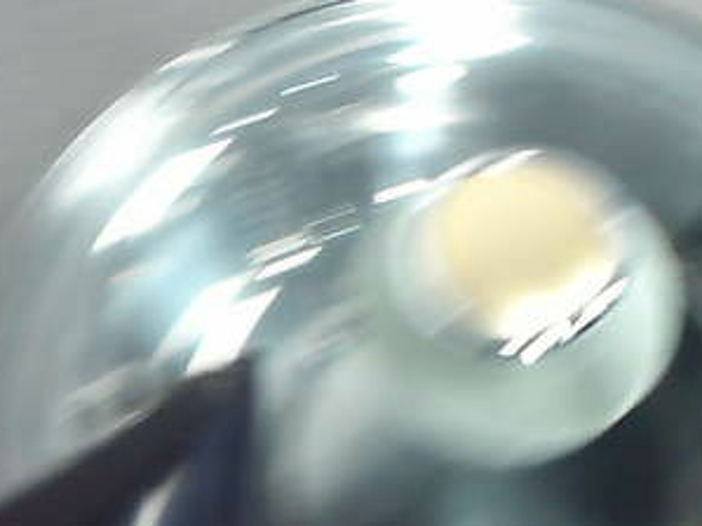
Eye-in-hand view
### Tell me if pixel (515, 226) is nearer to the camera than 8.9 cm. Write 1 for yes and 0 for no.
0

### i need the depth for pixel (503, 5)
31.0 cm

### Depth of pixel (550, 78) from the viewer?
31.1 cm

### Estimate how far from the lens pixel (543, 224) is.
21.2 cm

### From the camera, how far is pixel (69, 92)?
47.6 cm

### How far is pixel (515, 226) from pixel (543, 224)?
0.6 cm

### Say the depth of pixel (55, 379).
27.7 cm

